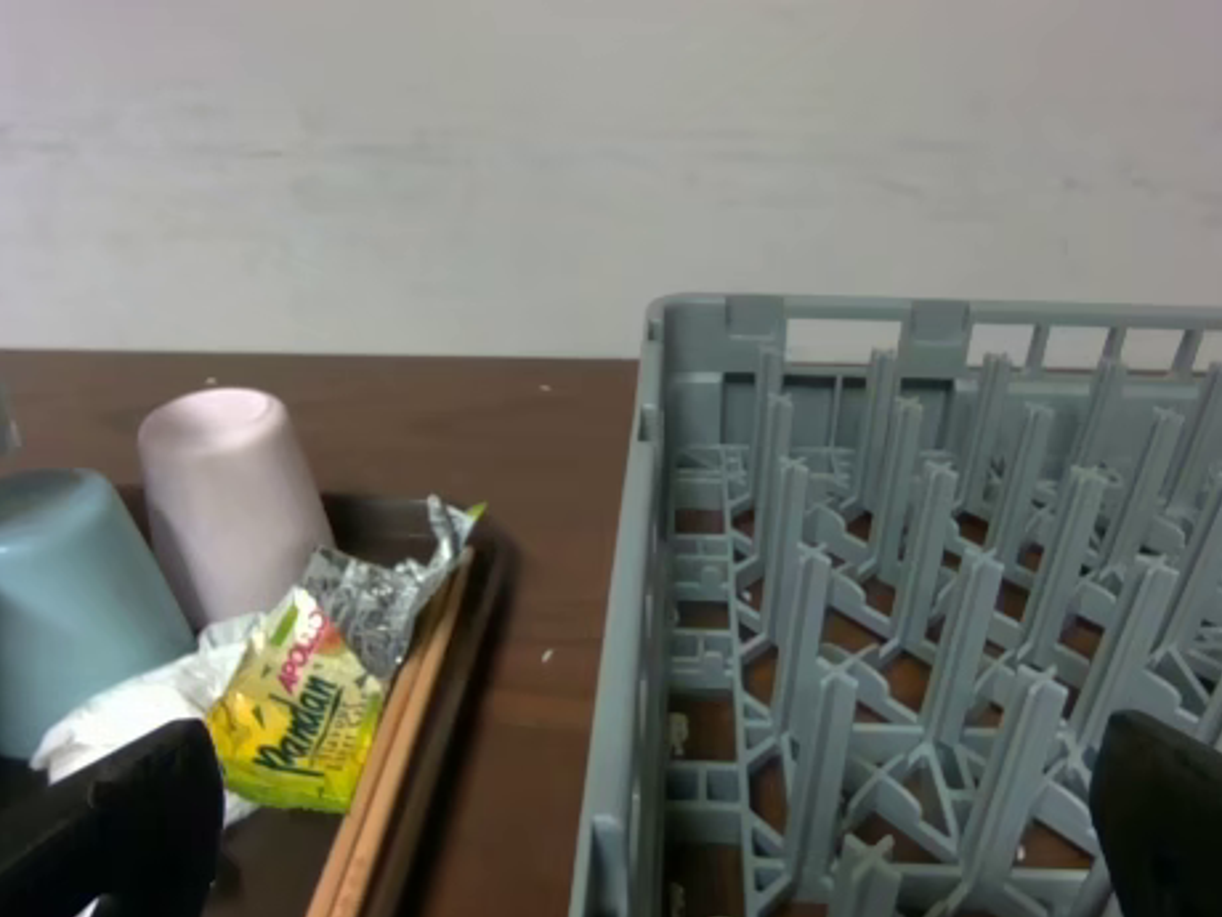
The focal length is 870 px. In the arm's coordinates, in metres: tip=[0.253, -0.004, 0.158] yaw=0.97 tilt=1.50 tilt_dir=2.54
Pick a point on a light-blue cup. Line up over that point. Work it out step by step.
Light-blue cup: pixel (59, 607)
Spot straight below the gripper: below the picture
Gap right in the picture ≈ -0.198 m
Gap up in the picture ≈ 0.156 m
Picture right, in the arm's axes = (cos(yaw), sin(yaw)) = (cos(0.97), sin(0.97)) = (0.565, 0.825)
Picture up, in the arm's axes = (-sin(yaw), cos(yaw)) = (-0.825, 0.565)
Move = gap right · picture right + gap up · picture up = -0.198 · (0.565, 0.825) + 0.156 · (-0.825, 0.565) = (-0.241, -0.075) m
Target = tip + move = (0.253, -0.004) + (-0.241, -0.075) = (0.012, -0.079) m
Distance to move = √((-0.241)² + (-0.075)²) = 0.252 m
Lined up to begin with (within 0.02 m)? 0.252 ≥ 0.02, so no
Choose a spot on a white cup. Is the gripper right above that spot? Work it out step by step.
White cup: pixel (229, 487)
Spot straight below the gripper: below the picture
Gap right in the picture ≈ -0.166 m
Gap up in the picture ≈ 0.217 m
Picture right, in the arm's axes = (cos(yaw), sin(yaw)) = (cos(0.97), sin(0.97)) = (0.565, 0.825)
Picture up, in the arm's axes = (-sin(yaw), cos(yaw)) = (-0.825, 0.565)
Move = gap right · picture right + gap up · picture up = -0.166 · (0.565, 0.825) + 0.217 · (-0.825, 0.565) = (-0.273, -0.014) m
Target = tip + move = (0.253, -0.004) + (-0.273, -0.014) = (-0.020, -0.018) m
Distance to move = √((-0.273)² + (-0.014)²) = 0.273 m
Lined up (within 0.02 m)? 0.273 ≥ 0.02, so no
